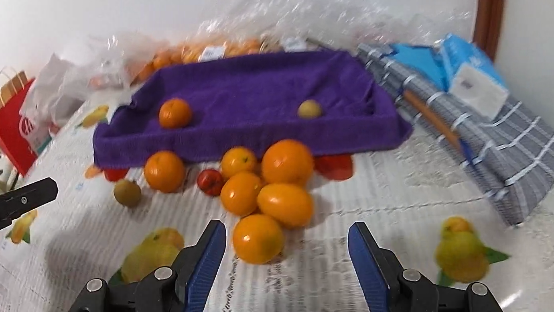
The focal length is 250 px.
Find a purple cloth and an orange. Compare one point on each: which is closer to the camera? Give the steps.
Purple cloth: pixel (244, 100), depth ≈ 32.4 cm
Orange: pixel (258, 237), depth ≈ 15.3 cm
Compare the depths: 15.3 < 32.4
Closer: orange
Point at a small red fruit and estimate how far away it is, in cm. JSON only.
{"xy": [209, 180], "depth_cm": 20.4}
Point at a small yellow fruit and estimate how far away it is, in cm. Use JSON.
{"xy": [309, 109], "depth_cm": 26.6}
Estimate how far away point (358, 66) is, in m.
0.322
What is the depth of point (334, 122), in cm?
22.4
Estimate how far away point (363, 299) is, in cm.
13.8
